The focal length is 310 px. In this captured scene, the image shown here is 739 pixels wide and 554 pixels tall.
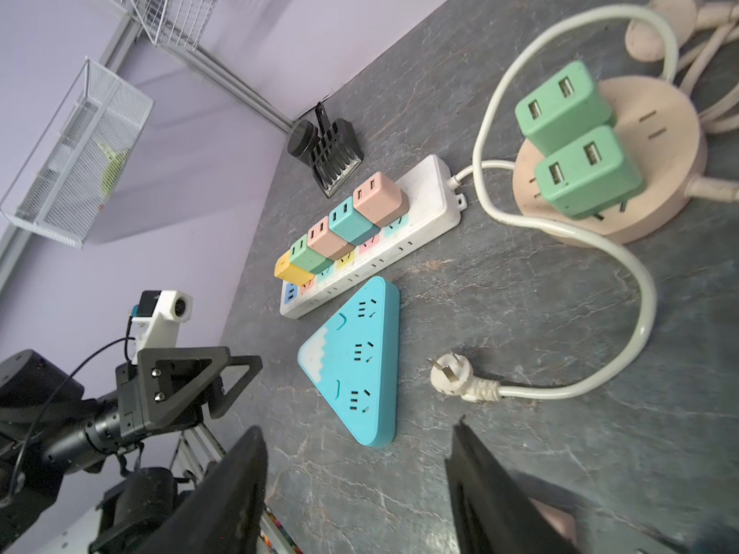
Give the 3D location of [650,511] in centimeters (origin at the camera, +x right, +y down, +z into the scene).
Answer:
(14.5, 11.4, 17.2)

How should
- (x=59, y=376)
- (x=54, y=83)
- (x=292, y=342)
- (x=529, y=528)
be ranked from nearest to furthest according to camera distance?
(x=529, y=528)
(x=59, y=376)
(x=292, y=342)
(x=54, y=83)

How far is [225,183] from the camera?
734 mm

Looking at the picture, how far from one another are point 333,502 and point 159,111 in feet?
2.531

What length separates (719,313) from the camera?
0.177m

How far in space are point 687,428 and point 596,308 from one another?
0.234ft

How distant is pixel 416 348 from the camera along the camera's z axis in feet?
1.005

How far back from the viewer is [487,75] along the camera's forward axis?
1.172 ft

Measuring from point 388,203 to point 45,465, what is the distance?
1.305ft

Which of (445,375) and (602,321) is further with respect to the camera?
(445,375)

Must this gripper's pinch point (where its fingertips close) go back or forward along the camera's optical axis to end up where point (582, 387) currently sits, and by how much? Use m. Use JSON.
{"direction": "forward", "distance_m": 0.106}

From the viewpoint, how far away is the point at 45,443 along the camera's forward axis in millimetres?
272

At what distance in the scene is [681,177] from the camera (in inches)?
7.08

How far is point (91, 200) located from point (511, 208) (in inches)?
24.40

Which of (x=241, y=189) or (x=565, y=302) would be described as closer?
(x=565, y=302)

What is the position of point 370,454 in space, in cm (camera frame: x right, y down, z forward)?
(0.0, 16.0, 30.4)

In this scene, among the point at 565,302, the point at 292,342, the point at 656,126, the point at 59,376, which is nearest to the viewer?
the point at 656,126

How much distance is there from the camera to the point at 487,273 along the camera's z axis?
278 mm

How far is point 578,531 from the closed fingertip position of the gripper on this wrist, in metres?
0.177

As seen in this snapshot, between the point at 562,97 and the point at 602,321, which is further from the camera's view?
the point at 602,321

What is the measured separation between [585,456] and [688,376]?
0.068 metres

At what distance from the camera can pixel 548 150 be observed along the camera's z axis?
21.4 centimetres

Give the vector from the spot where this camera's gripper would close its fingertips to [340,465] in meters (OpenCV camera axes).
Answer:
(-0.027, 0.134, 0.229)

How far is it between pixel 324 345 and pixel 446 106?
309 millimetres

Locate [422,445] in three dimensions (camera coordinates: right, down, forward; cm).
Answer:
(4.5, 13.4, 27.0)

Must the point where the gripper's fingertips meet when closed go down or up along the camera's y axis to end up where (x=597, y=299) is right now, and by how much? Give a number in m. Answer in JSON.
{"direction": "up", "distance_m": 0.035}

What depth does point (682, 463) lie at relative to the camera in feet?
0.557
